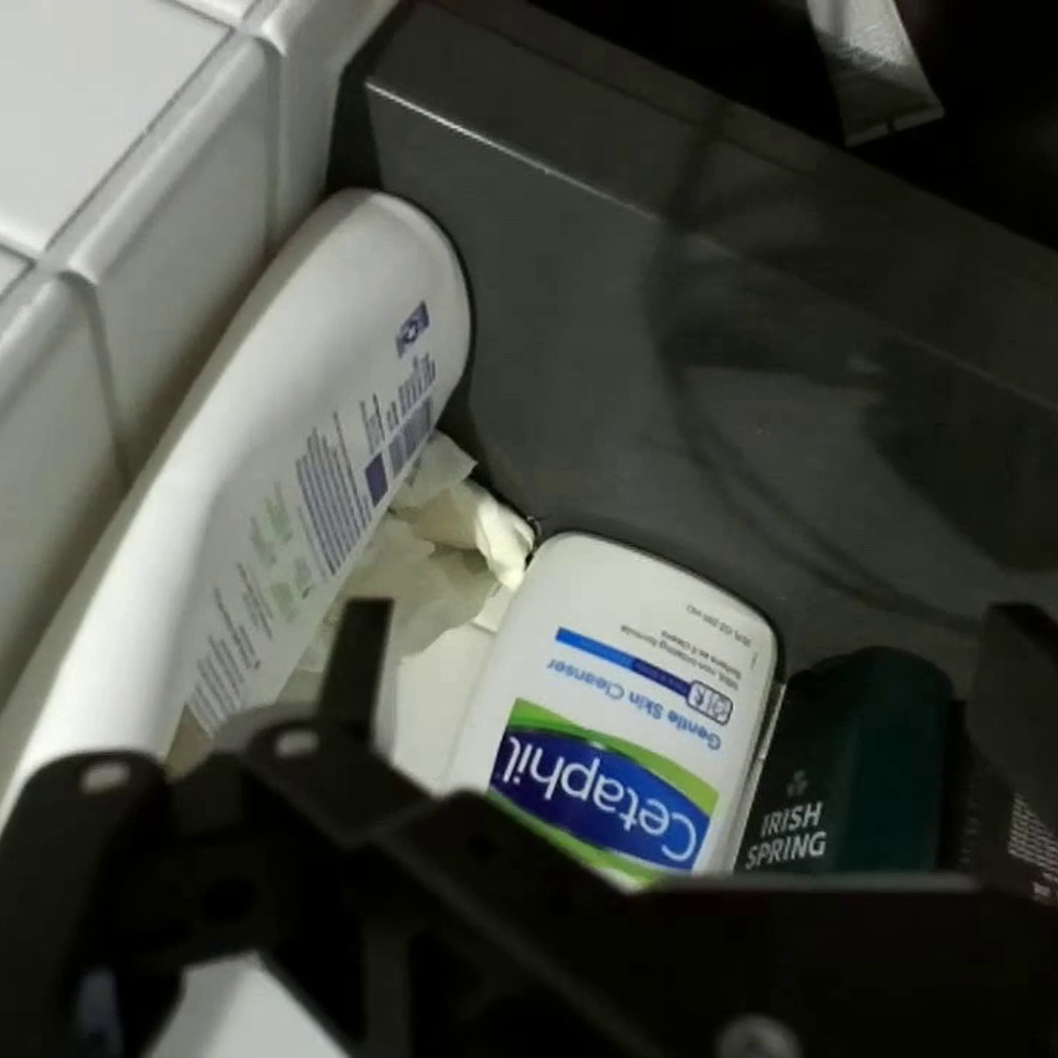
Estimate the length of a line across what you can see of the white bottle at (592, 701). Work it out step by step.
Real span ≈ 9.5 cm
Opposite edges: (489, 659), (748, 766)
Apparent span = √((748 - 489)² + (766 - 659)²) = 280 px
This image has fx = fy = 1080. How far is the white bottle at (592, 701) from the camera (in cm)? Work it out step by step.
Depth = focal length · real span / apparent span = 1080 · 9.5 / 280 = 36.6 cm
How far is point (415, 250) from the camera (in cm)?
28.2
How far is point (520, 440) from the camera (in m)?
0.356
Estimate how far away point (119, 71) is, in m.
0.212
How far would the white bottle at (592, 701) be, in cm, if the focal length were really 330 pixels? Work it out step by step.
Depth = focal length · real span / apparent span = 330 · 9.5 / 280 = 11.2 cm
